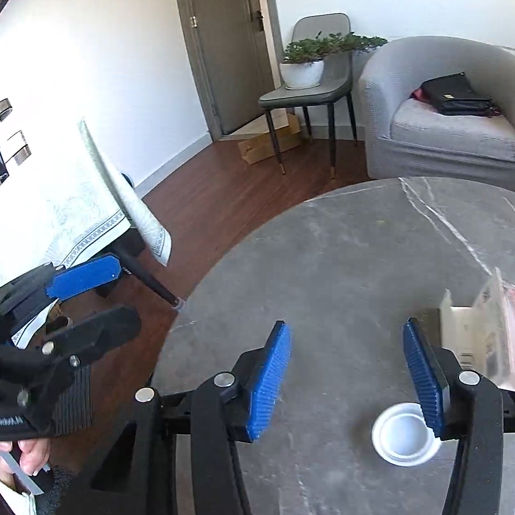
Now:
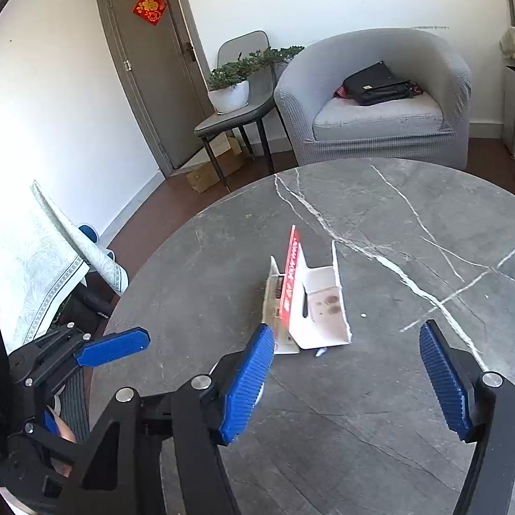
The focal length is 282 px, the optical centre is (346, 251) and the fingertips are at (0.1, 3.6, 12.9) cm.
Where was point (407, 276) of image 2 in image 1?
out of view
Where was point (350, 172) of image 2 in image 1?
[485, 200]
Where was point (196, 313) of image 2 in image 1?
[329, 334]
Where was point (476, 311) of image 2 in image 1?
out of view
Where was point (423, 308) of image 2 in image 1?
out of view
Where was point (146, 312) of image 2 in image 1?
[246, 315]
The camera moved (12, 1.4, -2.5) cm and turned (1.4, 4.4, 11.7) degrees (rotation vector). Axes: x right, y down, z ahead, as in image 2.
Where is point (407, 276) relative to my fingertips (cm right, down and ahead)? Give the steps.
Same point in image 1: out of view, so can't triangulate
Depth ~ 21.0 cm
Right of the camera ~ 4.7 cm
Down from the camera ~ 1.9 cm
From the fingertips = (right, down, depth) - fingertips = (4.7, 1.9, 21.0) - (0.1, 3.6, 12.9) = (4.6, -1.7, 8.1) cm
Is that point where the fingertips would close? no
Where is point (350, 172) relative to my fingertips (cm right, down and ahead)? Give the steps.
Same point in image 1: (485, 200)
Lens distortion: too large to triangulate
Depth ~ 33.3 cm
Right of the camera ~ 0.5 cm
Down from the camera ~ -9.6 cm
From the fingertips = (right, down, depth) - fingertips = (0.5, -9.6, 33.3) - (0.1, 3.6, 12.9) = (0.4, -13.2, 20.4) cm
Is that point where the fingertips would close? no
